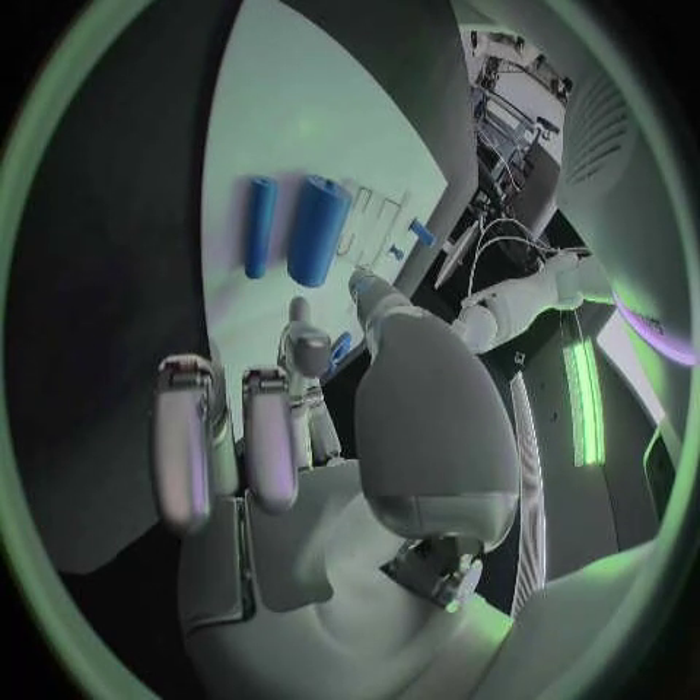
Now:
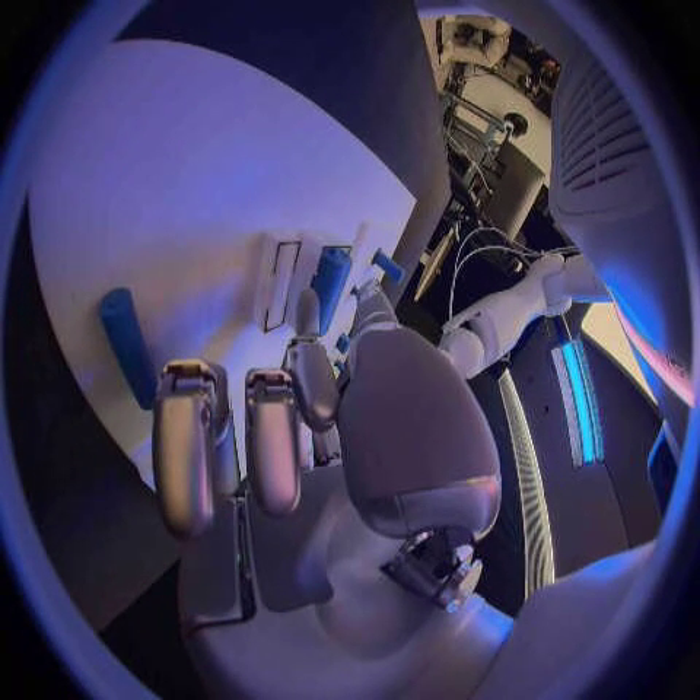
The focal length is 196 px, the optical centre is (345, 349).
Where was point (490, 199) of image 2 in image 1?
[516, 196]
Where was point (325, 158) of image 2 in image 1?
[391, 135]
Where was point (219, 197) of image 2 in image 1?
[331, 142]
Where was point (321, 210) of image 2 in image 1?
[383, 172]
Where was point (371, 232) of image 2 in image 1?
[411, 201]
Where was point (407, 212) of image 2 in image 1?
[438, 193]
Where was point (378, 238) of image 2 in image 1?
[415, 208]
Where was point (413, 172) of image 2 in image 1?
[447, 158]
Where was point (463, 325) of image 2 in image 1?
[480, 303]
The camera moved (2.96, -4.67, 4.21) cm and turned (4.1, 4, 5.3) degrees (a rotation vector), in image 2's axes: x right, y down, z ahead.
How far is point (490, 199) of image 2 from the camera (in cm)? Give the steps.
In image 1: (516, 196)
Lens distortion: too large to triangulate
Estimated depth ≈ 103.8 cm
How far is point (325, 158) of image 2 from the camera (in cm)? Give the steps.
In image 1: (391, 135)
Lens distortion: too large to triangulate
Estimated depth ≈ 10.1 cm
